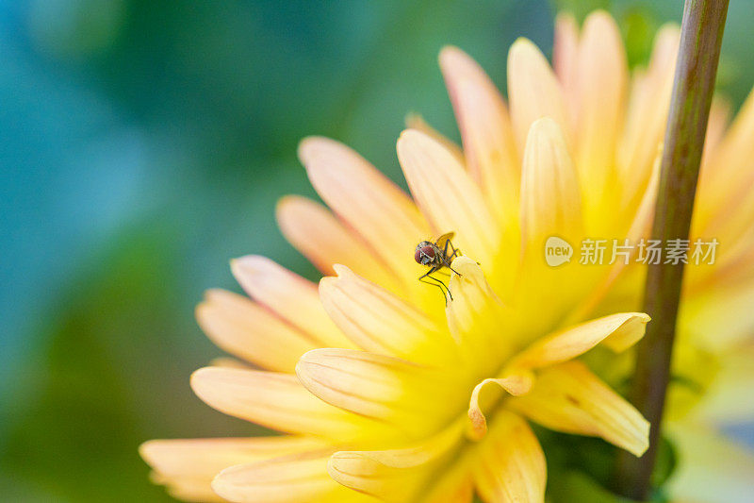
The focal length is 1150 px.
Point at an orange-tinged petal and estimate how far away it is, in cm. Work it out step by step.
Position in the image: (598, 105)
Opposite edges: (595, 216), (604, 12)
Apparent size = √((604 − 595)² + (216 − 12)²) = 204 px
Real size ≈ 2.6 cm
Distance = focal length × real size ÷ apparent size = 1150 × 2.6 ÷ 204 = 14.7 cm
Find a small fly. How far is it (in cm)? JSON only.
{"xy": [436, 259], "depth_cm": 13.2}
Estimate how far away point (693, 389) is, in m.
0.16
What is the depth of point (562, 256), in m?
0.14
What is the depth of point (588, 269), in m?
0.14
